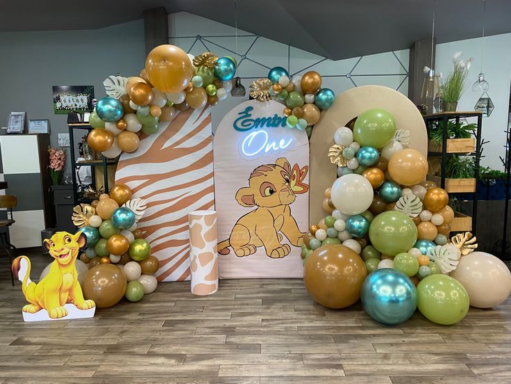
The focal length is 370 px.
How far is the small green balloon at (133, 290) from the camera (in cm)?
350.1
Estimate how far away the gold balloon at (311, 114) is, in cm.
380.0
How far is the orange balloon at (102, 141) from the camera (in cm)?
350.4
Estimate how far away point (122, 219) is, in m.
3.504
